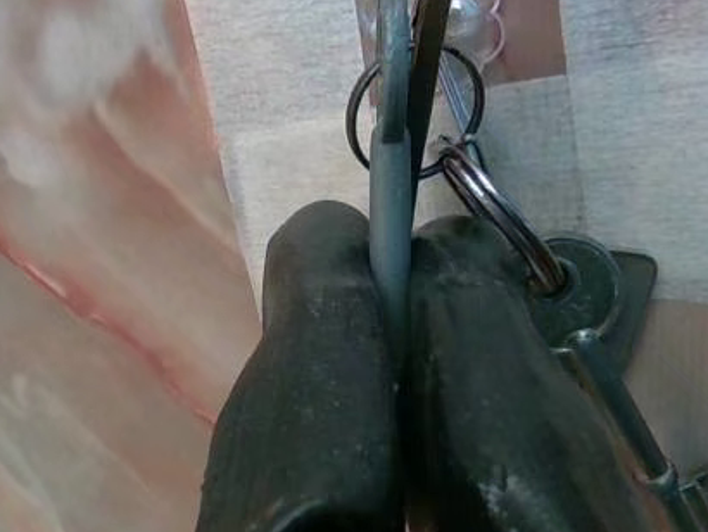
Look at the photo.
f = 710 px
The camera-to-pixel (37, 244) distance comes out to 170 millimeters.
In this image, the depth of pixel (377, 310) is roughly 79 millimeters.
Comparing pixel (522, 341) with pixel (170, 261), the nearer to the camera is pixel (522, 341).
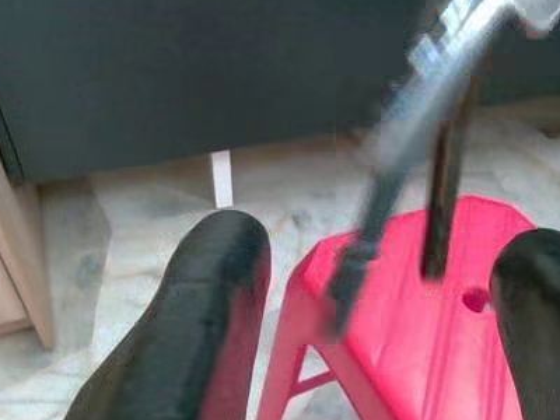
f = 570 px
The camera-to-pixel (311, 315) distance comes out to 532 millimeters.
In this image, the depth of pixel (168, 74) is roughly 940 millimeters.
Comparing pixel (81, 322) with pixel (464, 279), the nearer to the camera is pixel (464, 279).
